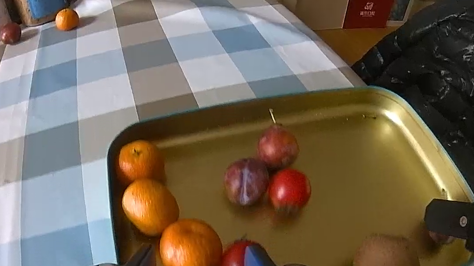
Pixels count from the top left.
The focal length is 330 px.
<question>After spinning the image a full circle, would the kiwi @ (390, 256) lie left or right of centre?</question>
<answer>right</answer>
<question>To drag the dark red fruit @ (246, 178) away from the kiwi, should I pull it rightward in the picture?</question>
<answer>no</answer>
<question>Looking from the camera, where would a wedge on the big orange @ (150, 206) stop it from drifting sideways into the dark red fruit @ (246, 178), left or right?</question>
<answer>right</answer>
